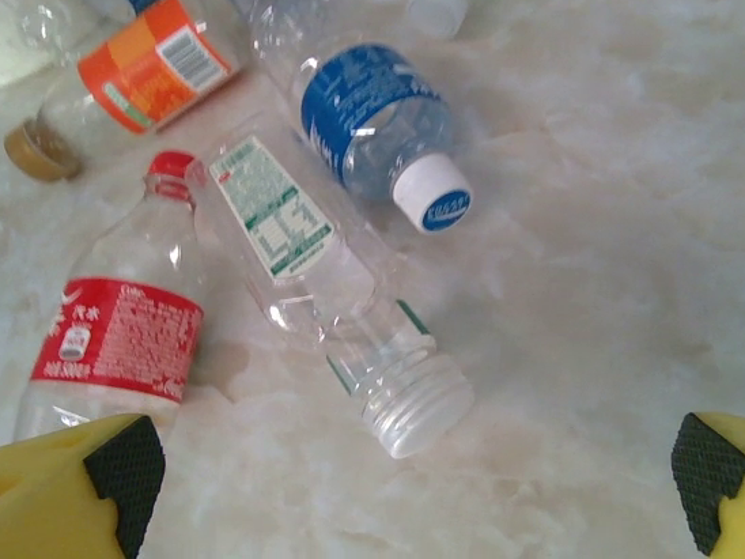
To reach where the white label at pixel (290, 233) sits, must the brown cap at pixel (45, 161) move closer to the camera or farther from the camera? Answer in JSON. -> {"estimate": "closer"}
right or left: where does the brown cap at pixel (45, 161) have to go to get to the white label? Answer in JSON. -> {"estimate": "right"}
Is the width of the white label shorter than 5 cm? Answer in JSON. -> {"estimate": true}
